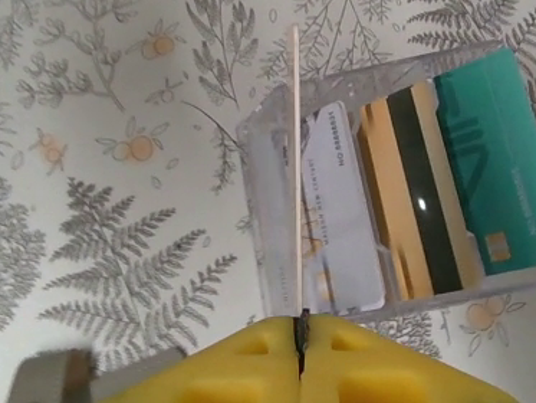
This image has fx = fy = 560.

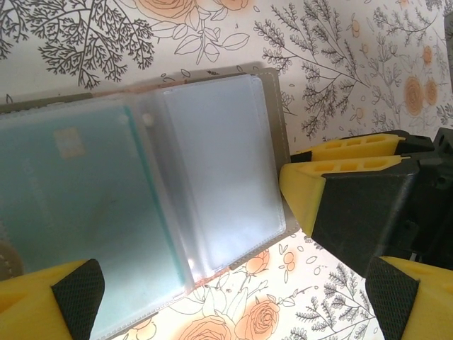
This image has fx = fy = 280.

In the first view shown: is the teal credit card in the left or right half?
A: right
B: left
A
